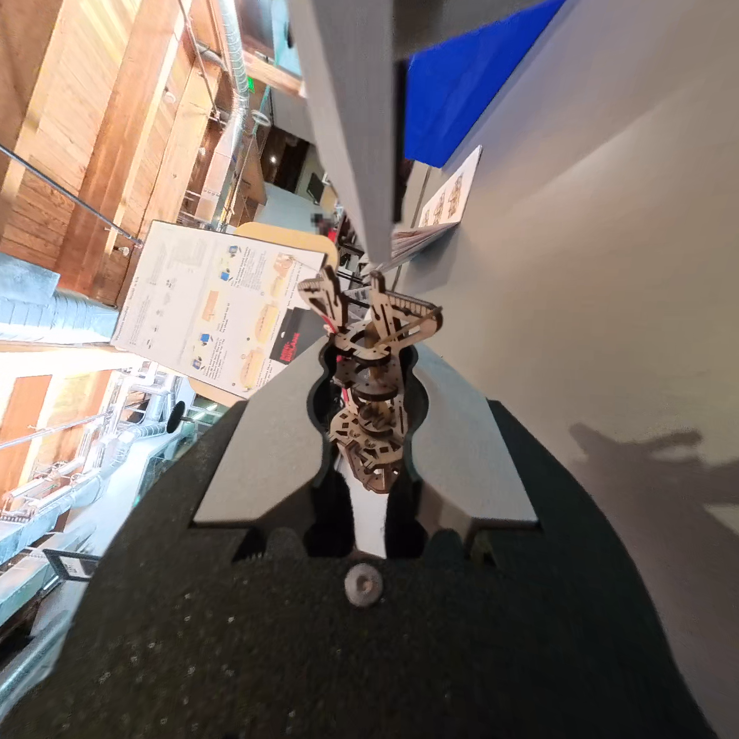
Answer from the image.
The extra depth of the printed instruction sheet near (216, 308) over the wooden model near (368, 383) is 46.9 cm.
